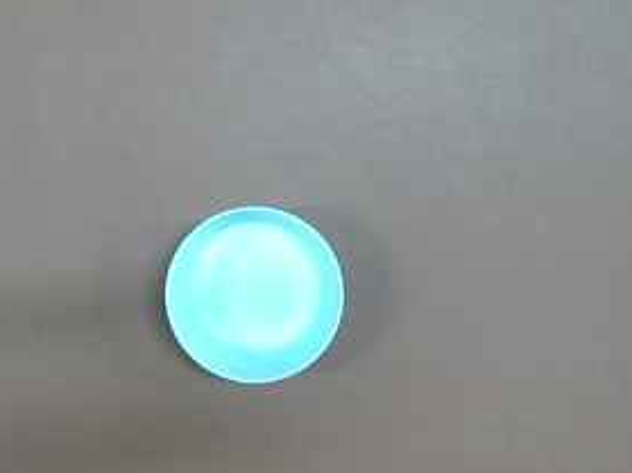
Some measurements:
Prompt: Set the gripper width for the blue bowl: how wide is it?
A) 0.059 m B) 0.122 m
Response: B

